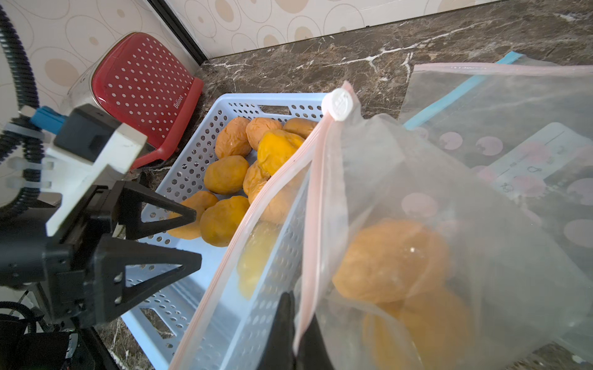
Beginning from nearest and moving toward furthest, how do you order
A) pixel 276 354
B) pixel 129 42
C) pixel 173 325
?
1. pixel 276 354
2. pixel 173 325
3. pixel 129 42

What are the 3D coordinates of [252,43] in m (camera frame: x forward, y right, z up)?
(0.648, -0.139, 0.413)

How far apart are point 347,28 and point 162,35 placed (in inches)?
23.56

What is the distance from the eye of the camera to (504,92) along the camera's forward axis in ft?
0.888

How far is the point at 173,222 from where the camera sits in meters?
0.260

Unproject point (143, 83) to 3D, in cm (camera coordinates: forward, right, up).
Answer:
(45.2, -33.5, 20.7)

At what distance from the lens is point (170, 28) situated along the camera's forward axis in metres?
0.682

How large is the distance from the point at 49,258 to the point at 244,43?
0.696 m

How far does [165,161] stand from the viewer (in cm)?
51.0

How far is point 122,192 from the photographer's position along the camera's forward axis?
220mm

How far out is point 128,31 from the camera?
0.603 m

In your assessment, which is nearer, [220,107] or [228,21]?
[220,107]

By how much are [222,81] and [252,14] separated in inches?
7.42

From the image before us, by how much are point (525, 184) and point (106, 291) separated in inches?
15.58

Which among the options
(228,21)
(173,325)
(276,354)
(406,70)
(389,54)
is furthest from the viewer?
(228,21)

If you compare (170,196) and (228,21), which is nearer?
(170,196)

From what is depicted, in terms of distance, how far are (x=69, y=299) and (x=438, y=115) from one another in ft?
1.395

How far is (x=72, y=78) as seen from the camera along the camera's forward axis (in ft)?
1.718

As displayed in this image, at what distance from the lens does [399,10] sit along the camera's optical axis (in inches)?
17.29

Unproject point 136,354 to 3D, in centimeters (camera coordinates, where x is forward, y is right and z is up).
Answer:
(31.5, -24.3, -24.0)

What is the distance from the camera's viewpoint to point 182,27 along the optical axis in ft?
2.272

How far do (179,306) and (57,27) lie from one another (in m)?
0.680

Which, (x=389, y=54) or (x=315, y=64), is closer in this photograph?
(x=389, y=54)
